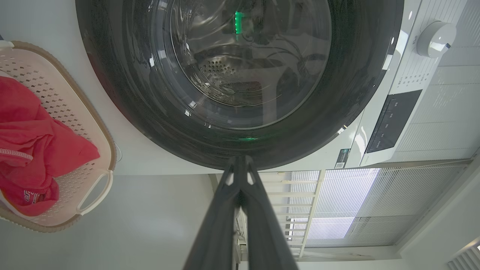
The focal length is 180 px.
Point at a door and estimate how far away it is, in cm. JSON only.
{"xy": [112, 75], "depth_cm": 31.7}
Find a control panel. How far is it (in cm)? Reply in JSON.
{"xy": [393, 119], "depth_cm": 39.8}
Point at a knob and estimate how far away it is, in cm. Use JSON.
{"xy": [435, 37], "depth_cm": 28.8}
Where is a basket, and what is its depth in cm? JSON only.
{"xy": [104, 150], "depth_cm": 42.0}
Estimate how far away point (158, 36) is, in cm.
32.6
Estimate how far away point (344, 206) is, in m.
2.001
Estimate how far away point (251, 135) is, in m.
0.394
